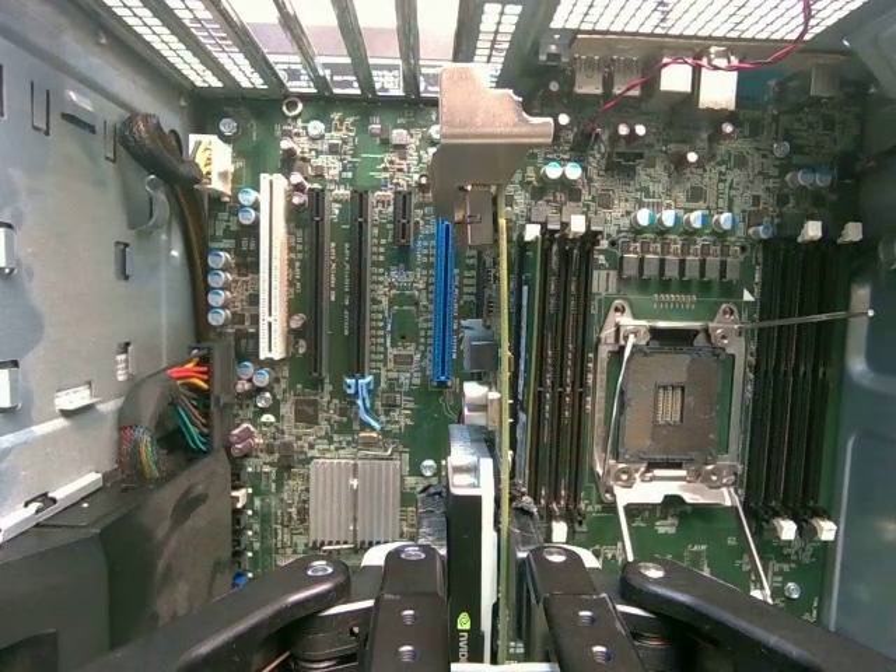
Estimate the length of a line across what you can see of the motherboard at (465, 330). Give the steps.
True size ≈ 31.2 cm
Edge pixels: (210, 314), (834, 354)
Size in the image = sqrt((834 - 210)^2 + (354 - 314)^2) = 625 px
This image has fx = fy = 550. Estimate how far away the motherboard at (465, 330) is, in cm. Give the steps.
Distance from the camera = focal length * true size / size in the image = 550 * 31.2 / 625 = 27.5 cm
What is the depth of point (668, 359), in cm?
27.6
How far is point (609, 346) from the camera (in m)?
0.275
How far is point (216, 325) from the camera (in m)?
0.264
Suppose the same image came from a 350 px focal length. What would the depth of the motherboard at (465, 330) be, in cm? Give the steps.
Distance from the camera = focal length * true size / size in the image = 350 * 31.2 / 625 = 17.5 cm
